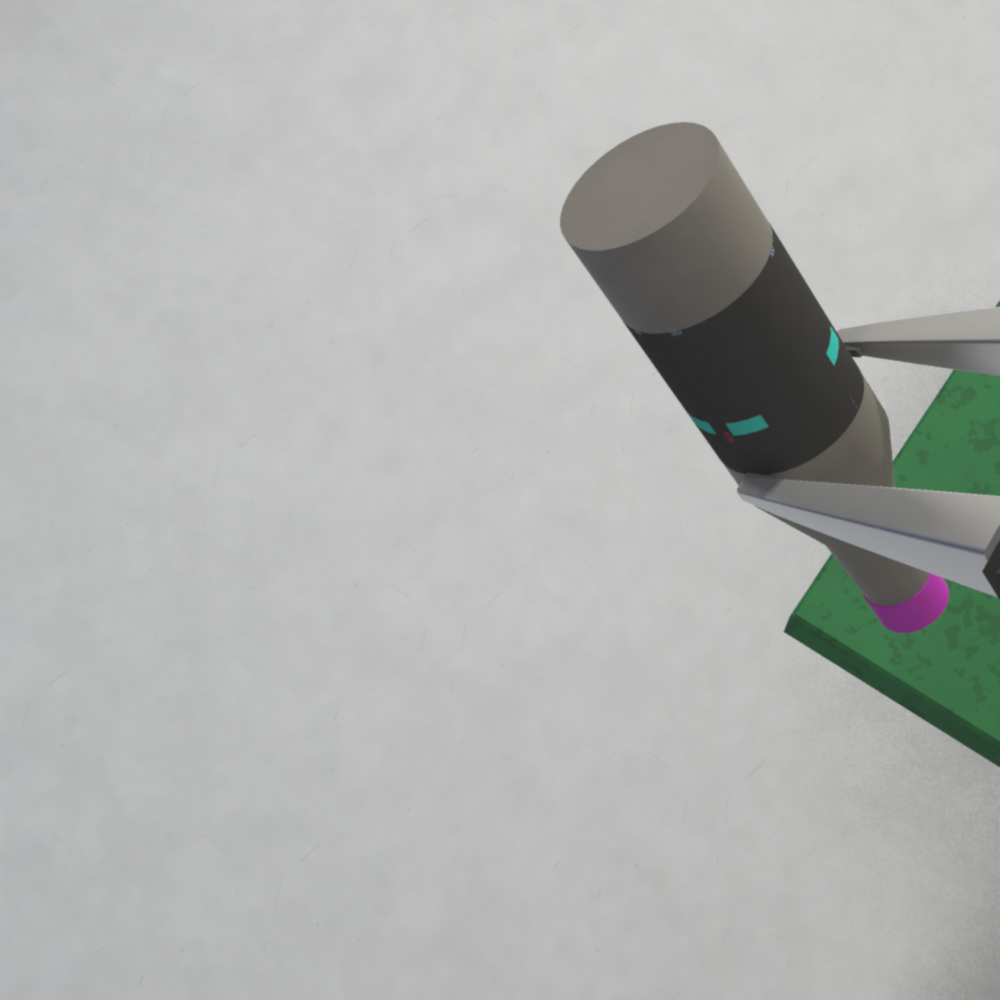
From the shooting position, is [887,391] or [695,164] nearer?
[695,164]

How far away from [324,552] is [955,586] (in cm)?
99.8

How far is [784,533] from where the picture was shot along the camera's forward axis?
6.484ft

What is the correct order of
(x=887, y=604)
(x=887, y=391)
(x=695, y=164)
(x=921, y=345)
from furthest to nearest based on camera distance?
(x=887, y=391) → (x=887, y=604) → (x=921, y=345) → (x=695, y=164)

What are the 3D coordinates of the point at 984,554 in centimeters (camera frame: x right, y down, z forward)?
(15.0, 1.7, 63.3)

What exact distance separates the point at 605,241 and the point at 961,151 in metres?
1.561

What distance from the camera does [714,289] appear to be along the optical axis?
2.209 feet

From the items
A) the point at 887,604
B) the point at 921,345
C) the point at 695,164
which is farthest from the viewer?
the point at 887,604

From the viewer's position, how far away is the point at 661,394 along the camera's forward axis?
2032 mm

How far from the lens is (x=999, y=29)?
219.3 centimetres

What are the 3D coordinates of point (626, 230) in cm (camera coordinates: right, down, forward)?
(4.1, -8.8, 66.5)

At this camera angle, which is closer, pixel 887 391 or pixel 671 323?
pixel 671 323

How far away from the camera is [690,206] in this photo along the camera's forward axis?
655 millimetres

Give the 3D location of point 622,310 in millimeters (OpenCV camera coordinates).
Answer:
(41, -64, 691)

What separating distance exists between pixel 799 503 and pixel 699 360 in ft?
0.199

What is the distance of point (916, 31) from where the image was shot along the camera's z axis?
7.191ft

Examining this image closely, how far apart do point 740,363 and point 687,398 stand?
2.9 centimetres

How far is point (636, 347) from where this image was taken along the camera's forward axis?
6.731ft

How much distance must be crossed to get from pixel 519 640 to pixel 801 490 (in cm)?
124.0

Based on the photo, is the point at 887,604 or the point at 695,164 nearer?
the point at 695,164

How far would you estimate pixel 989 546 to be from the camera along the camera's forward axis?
63.4 cm

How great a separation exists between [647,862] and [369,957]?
26.4 centimetres

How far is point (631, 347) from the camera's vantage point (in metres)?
2.052
